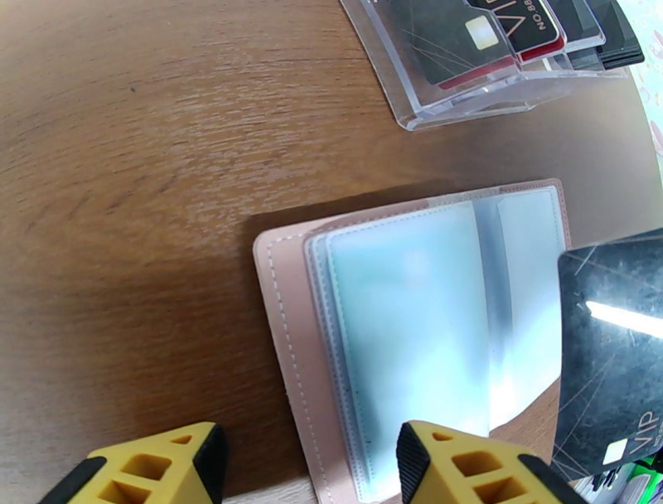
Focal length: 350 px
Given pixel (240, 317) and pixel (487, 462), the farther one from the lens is pixel (240, 317).
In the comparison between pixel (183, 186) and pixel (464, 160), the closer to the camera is pixel (183, 186).
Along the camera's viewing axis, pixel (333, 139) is 10.0 cm out.
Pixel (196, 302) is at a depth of 8.7 cm.
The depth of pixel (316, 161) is 9.8 cm.
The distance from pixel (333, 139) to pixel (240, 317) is 5.8 cm.
